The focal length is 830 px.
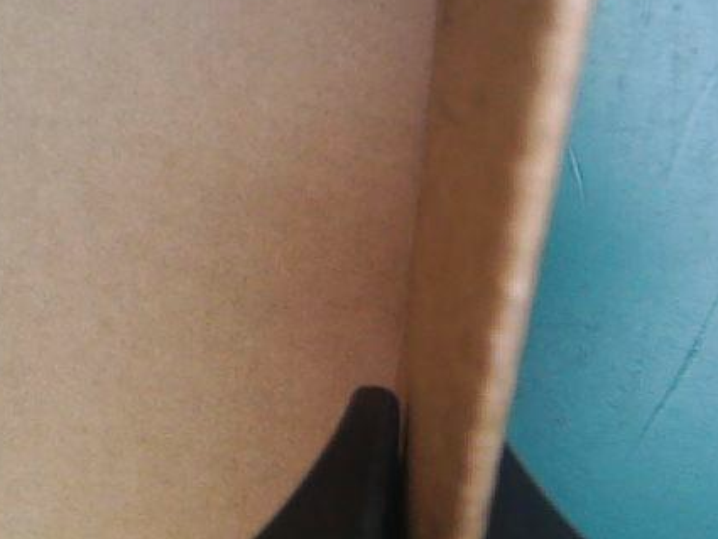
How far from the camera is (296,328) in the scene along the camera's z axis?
0.581 feet

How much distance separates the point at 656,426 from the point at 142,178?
0.136m

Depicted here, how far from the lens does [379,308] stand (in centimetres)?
17.4

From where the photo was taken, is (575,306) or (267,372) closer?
(267,372)

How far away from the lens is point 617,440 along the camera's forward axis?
0.210 m

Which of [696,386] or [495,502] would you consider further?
[696,386]

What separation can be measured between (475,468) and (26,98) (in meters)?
0.129

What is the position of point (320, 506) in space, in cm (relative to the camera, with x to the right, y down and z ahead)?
(-0.4, 2.4, 8.8)

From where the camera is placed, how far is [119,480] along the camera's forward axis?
19.1 cm

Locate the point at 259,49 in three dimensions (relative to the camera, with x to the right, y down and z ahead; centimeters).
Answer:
(-2.0, -4.3, 16.4)

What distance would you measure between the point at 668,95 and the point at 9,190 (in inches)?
5.77

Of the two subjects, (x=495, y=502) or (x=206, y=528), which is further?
(x=206, y=528)

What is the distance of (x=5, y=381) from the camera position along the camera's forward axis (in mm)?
188

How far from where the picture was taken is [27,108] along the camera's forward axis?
172 millimetres

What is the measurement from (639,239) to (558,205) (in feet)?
0.069

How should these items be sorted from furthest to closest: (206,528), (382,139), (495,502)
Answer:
(206,528)
(382,139)
(495,502)

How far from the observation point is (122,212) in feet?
0.574

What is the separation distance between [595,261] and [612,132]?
31 mm

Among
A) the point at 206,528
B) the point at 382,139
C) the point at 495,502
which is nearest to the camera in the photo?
the point at 495,502

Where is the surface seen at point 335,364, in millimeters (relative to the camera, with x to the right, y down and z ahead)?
(-5, 20, 178)

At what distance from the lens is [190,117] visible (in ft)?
0.553

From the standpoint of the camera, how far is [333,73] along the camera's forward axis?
164 millimetres

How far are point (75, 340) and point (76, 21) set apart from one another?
66 millimetres
